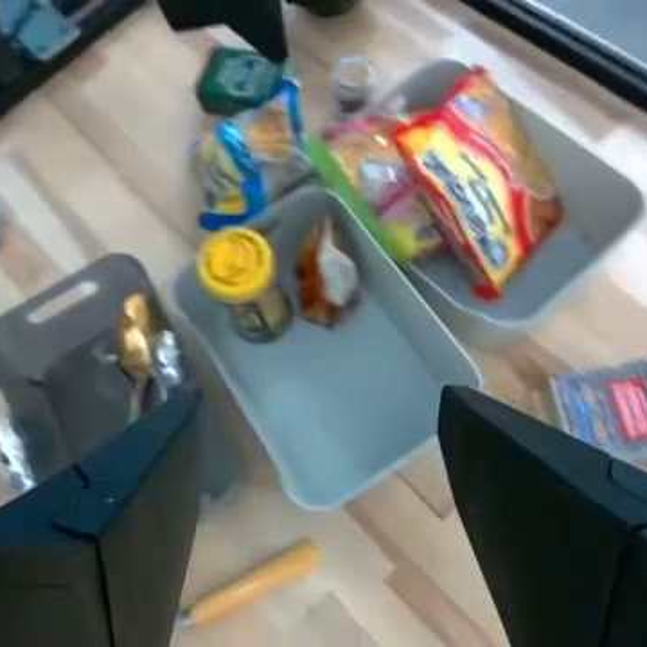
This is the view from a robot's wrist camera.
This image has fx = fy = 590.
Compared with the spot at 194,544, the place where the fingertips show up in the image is higher.
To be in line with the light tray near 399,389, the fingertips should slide 7.9 centimeters right.
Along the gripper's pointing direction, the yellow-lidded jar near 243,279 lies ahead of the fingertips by 25.7 centimeters.
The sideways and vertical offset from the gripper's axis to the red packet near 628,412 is 20.8 centimeters right and 12.8 centimeters down.
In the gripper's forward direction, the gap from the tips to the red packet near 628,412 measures 22.5 centimeters.
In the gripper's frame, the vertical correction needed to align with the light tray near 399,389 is 14.6 centimeters down.
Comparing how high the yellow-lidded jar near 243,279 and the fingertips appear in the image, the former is higher.
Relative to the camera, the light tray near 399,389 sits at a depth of 43.4 centimeters.
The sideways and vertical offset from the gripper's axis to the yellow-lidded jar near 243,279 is 3.3 centimeters left and 5.1 centimeters down.
